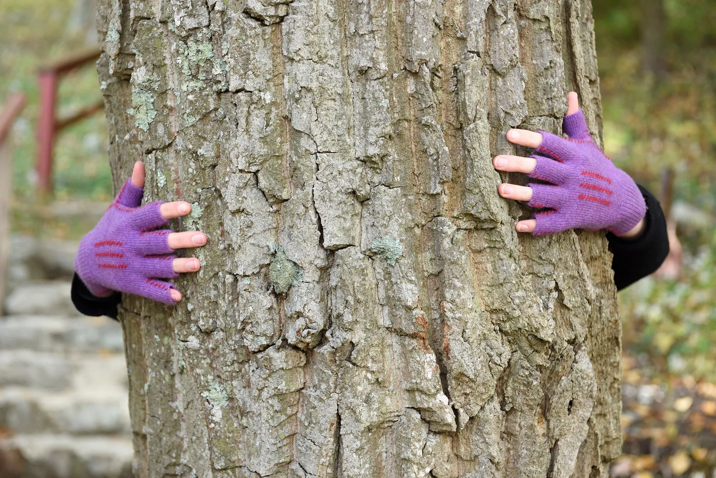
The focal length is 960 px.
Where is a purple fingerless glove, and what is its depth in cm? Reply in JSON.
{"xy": [127, 250], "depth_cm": 111.3}
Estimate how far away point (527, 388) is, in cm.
107.9
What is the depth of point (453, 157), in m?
1.054
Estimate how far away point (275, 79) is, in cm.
103.2
